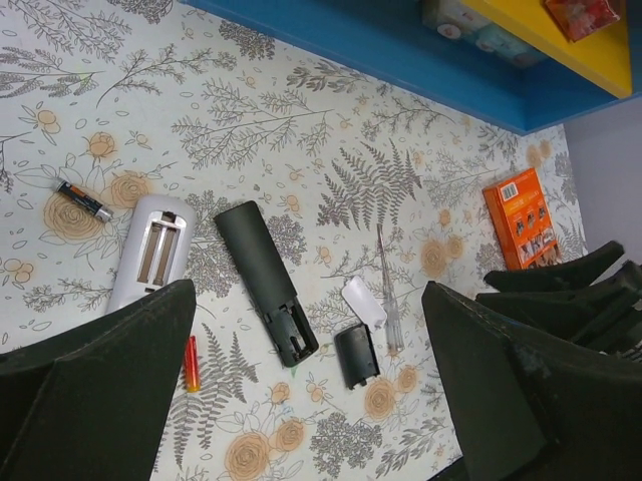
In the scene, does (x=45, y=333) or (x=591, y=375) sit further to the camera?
(x=45, y=333)

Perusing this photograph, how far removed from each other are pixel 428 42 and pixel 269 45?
0.220 m

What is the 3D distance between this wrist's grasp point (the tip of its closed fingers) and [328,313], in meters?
0.240

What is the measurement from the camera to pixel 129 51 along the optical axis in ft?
1.026

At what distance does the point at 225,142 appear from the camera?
0.346m

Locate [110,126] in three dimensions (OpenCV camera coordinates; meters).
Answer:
(-0.156, -0.090, 0.300)

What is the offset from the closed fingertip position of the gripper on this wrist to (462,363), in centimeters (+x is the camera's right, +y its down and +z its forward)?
(4.5, 1.6, -3.7)

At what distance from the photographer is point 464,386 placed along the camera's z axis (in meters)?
0.111

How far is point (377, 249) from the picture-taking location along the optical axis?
0.423 metres

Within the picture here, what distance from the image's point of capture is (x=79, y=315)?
0.910 feet

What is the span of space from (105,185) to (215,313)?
13.0 centimetres

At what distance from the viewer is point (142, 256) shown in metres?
0.286

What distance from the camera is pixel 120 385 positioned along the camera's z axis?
3.68 inches

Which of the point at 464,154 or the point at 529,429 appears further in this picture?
the point at 464,154

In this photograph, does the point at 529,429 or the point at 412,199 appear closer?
the point at 529,429

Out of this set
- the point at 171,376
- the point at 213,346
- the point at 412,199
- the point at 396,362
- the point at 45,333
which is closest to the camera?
the point at 171,376

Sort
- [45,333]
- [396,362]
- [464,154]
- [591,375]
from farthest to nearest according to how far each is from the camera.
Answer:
[464,154]
[396,362]
[45,333]
[591,375]

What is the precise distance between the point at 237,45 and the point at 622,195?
65.7 centimetres

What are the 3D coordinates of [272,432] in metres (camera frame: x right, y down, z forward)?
(-0.036, 0.165, 0.342)

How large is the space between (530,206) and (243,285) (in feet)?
1.370

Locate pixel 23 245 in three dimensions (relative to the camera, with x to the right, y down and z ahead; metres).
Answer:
(-0.197, 0.001, 0.265)

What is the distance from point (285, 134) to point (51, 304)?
23.9 cm

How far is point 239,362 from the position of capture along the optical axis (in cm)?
33.3

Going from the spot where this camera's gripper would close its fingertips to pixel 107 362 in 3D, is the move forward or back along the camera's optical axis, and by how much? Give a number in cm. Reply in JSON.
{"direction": "back", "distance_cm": 6.2}

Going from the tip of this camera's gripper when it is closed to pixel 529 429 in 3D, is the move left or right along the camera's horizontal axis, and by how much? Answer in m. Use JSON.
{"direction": "right", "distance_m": 0.045}

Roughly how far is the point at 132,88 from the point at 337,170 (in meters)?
0.200

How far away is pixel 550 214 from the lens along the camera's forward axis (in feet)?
2.000
